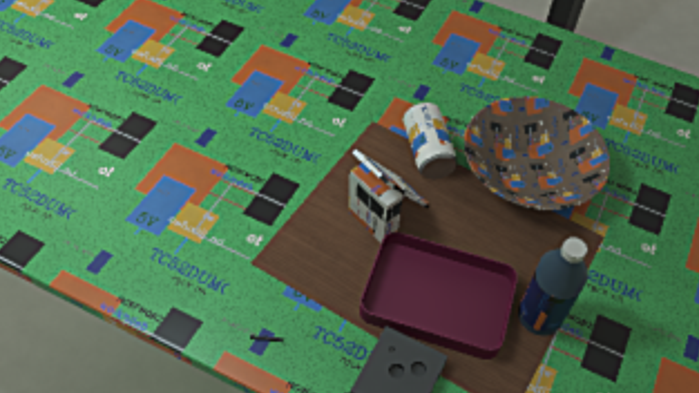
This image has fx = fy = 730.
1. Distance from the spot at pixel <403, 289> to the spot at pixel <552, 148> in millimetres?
about 385 millimeters
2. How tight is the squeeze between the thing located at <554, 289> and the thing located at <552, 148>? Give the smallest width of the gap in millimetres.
about 115 millimeters
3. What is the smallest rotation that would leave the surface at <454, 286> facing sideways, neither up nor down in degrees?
about 90°
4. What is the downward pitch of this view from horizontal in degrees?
about 54°
